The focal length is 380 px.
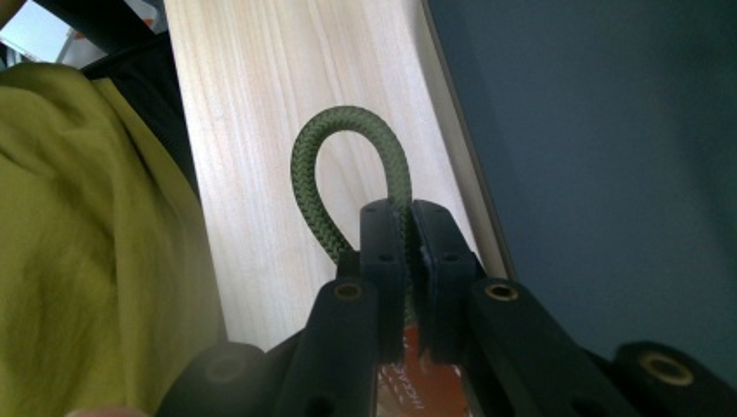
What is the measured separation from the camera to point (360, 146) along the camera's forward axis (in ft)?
0.614

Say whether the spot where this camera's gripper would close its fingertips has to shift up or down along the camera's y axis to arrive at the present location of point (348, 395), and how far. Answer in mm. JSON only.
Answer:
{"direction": "down", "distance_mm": 18}

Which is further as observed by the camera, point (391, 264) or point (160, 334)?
point (160, 334)

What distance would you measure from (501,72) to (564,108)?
3.3 cm

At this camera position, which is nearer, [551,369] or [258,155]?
[551,369]

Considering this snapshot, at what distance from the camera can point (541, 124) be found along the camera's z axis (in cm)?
17.2

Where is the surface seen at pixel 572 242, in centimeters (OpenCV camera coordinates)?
(9.0, 1.5, 16.6)

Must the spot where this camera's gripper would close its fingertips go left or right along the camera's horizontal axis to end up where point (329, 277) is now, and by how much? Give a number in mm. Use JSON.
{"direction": "left", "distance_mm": 28}

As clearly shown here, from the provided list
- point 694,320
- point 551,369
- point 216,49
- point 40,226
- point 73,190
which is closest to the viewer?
point 551,369

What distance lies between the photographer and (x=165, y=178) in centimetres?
28.1

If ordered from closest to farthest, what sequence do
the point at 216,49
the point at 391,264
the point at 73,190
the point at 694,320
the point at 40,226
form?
the point at 391,264
the point at 694,320
the point at 216,49
the point at 40,226
the point at 73,190

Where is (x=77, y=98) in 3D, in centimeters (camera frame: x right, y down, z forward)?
(-22.1, -8.4, 28.5)

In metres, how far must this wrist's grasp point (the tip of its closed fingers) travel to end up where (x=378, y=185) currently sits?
0.074

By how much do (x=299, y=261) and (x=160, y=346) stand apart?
13.2cm

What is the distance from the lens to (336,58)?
0.192 meters

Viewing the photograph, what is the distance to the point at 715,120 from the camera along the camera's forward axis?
15.9 centimetres

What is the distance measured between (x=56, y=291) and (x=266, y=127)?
0.169 metres

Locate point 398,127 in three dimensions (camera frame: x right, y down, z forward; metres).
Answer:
(0.015, -0.039, 0.185)

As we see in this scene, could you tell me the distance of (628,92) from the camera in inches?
6.52

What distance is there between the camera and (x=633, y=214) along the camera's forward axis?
162mm

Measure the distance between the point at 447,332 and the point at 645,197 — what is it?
0.136 m

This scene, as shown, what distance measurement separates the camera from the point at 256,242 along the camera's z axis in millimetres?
194

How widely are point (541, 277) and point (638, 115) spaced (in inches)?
3.25

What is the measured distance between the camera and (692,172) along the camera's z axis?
0.522ft

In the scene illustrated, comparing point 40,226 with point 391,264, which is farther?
point 40,226

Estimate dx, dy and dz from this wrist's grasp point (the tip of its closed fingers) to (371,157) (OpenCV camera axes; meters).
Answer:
(-0.007, -0.032, 0.074)

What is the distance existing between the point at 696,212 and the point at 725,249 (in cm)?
1.8
